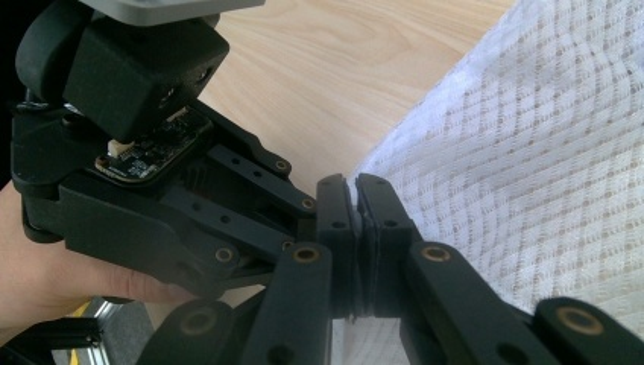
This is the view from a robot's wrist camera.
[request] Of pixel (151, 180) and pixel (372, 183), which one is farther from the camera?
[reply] Pixel (372, 183) is more distant.
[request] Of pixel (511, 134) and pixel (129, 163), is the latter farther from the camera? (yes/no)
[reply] no
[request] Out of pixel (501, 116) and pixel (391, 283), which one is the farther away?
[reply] Pixel (501, 116) is the more distant one.
